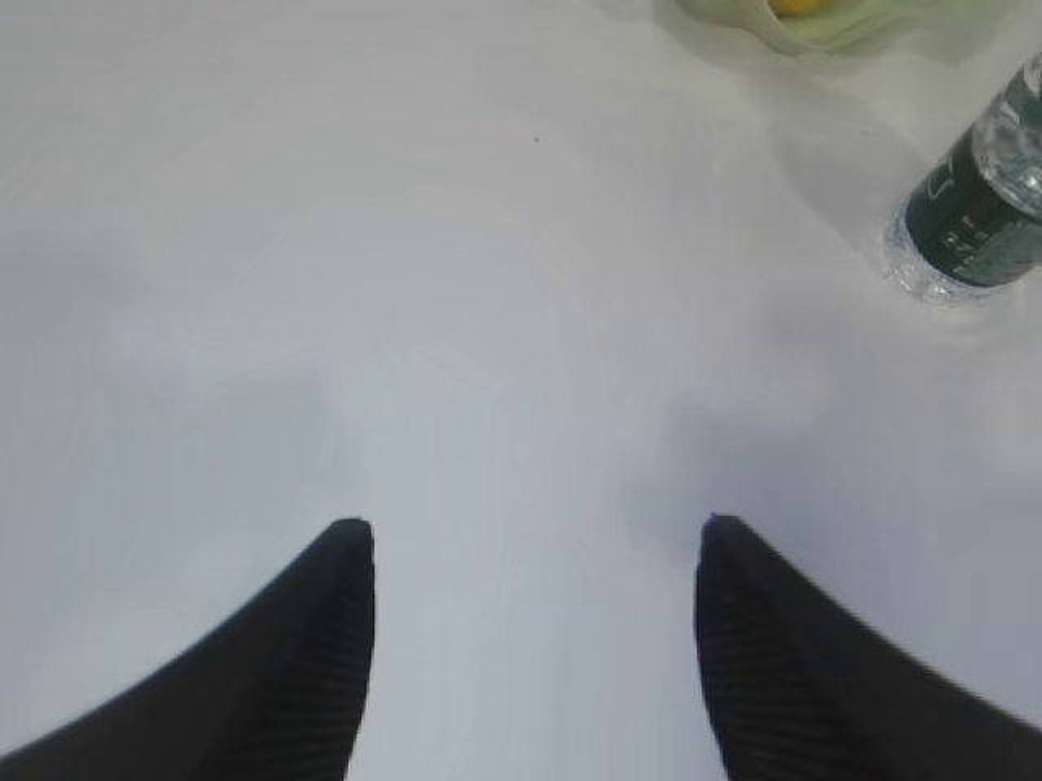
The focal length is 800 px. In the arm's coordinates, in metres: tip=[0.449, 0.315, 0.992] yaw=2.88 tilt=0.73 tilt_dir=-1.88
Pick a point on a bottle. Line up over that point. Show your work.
Bottle: pixel (964, 236)
Spot straight below the gripper: (505, 644)
Gap right in the picture ≈ 0.181 m
Gap up in the picture ≈ 0.156 m
Picture right, in the arm's axes = (cos(yaw), sin(yaw)) = (cos(2.88), sin(2.88)) = (-0.966, 0.259)
Picture up, in the arm's axes = (-sin(yaw), cos(yaw)) = (-0.259, -0.966)
Move = gap right × picture right + gap up × picture up = 0.181 × (-0.966, 0.259) + 0.156 × (-0.259, -0.966) = (-0.215, -0.104) m
Target = tip + move = (0.449, 0.315) + (-0.215, -0.104) = (0.234, 0.211) m
Distance to move = √((-0.215)² + (-0.104)²) = 0.239 m
Lined up to begin with (within 0.02 m)? 0.239 ≥ 0.02, so no
